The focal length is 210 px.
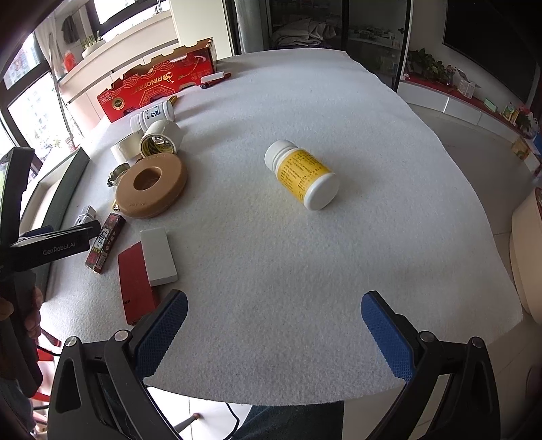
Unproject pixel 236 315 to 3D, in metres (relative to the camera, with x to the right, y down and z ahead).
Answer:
(-0.025, 0.056, 0.130)

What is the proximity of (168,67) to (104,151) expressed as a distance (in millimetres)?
216

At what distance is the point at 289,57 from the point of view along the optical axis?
16.10 inches

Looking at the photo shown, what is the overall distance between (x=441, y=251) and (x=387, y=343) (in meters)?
0.12

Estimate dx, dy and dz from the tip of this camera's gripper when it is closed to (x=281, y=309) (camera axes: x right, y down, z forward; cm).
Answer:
(0.4, 1.5, 0.1)

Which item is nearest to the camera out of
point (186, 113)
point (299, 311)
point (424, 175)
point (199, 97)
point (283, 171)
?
point (299, 311)

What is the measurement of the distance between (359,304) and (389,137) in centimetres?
20.7

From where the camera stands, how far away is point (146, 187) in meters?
0.19

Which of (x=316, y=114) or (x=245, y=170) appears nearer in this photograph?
(x=245, y=170)

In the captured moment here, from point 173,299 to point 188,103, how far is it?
35.5 centimetres

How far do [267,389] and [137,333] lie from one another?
8.5 centimetres

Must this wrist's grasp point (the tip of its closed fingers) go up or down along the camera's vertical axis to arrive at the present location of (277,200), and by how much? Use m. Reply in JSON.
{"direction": "up", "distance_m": 0.063}

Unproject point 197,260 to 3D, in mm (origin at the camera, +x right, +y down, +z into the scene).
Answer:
(-59, 22, 153)

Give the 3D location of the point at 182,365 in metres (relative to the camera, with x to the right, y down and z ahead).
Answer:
(-0.062, 0.091, 0.111)

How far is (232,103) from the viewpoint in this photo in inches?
10.98

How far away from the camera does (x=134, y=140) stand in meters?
0.20

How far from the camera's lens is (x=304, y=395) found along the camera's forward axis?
0.10 meters

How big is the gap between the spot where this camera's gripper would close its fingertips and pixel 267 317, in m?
0.02

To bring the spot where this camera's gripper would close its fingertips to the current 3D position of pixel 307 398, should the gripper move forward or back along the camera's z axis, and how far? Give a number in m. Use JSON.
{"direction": "back", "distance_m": 0.032}

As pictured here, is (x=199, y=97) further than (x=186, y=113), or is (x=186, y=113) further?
(x=199, y=97)

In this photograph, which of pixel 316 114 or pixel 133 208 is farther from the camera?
pixel 316 114

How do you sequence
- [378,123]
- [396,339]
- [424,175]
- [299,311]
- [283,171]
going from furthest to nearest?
[378,123]
[424,175]
[283,171]
[299,311]
[396,339]

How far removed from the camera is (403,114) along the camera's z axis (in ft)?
0.80

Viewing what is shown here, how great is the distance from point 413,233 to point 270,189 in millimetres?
131

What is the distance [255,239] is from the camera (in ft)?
0.52

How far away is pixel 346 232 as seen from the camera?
154 mm

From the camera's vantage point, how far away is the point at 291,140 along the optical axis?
21.4cm
